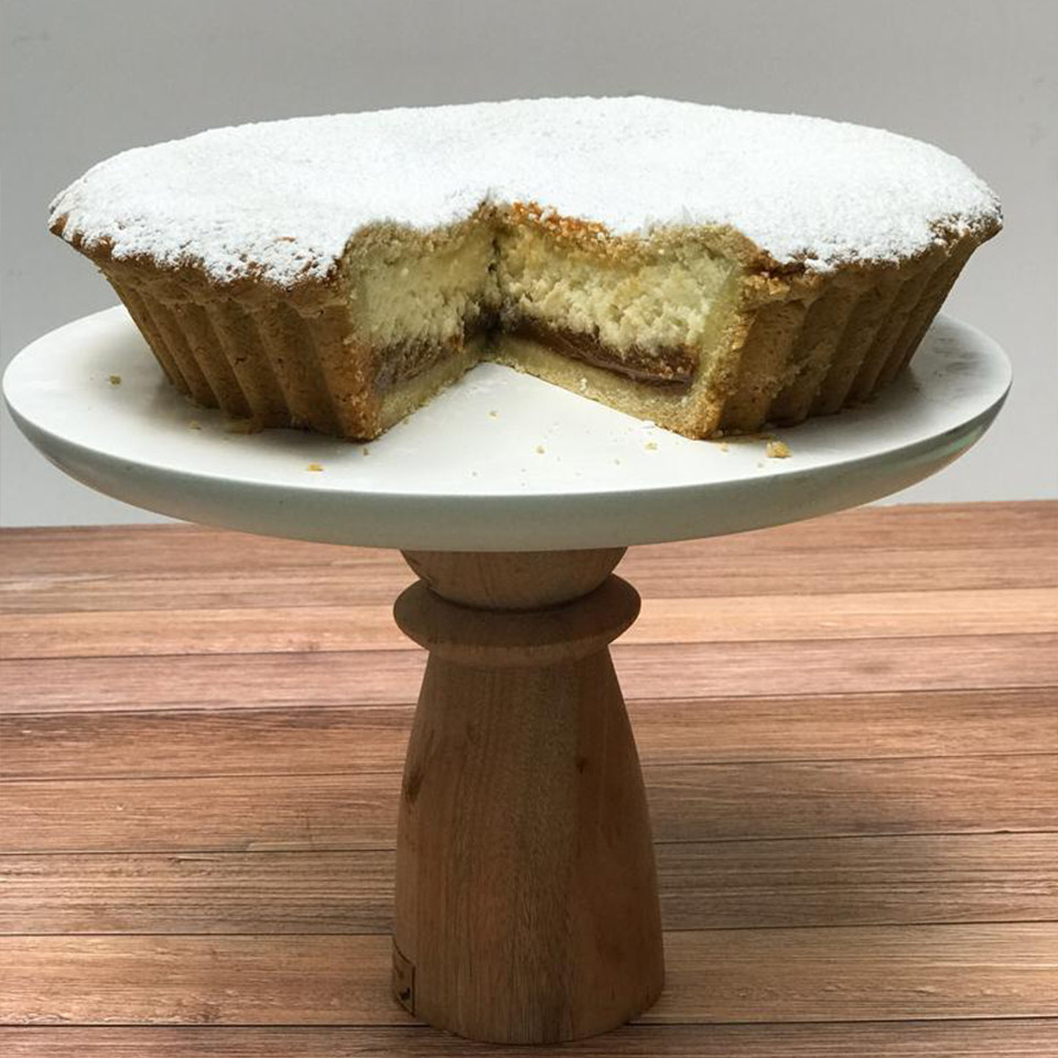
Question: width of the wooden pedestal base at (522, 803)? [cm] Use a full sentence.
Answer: The width across the wooden pedestal base at (522, 803) works out to 6.7 cm.

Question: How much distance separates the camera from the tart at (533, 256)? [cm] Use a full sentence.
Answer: The camera sees the tart at (533, 256) at a depth of 73.4 cm.

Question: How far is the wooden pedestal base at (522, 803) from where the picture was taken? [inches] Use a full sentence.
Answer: The estimated depth of the wooden pedestal base at (522, 803) from the camera is 28.8 in.

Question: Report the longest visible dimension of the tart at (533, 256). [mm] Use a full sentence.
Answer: Based on the photo, the length of the tart at (533, 256) is estimated at 240 mm.

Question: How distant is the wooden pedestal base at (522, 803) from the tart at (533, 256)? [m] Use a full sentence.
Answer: The estimated distance from the wooden pedestal base at (522, 803) to the tart at (533, 256) is 0.150 m.

